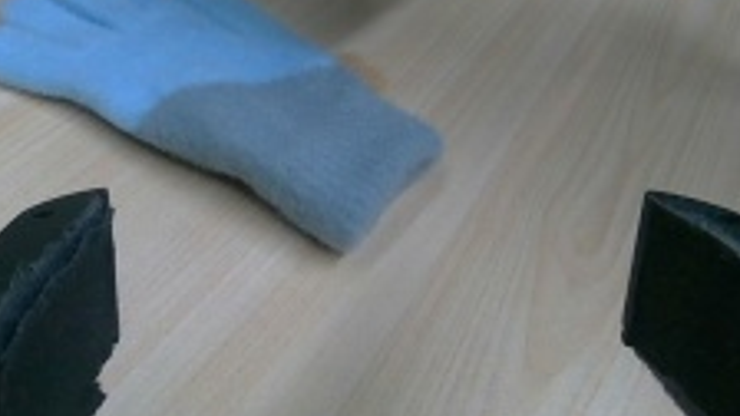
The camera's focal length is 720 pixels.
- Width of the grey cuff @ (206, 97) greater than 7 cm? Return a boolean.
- false
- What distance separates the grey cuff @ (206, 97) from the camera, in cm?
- 19.5 cm or so.
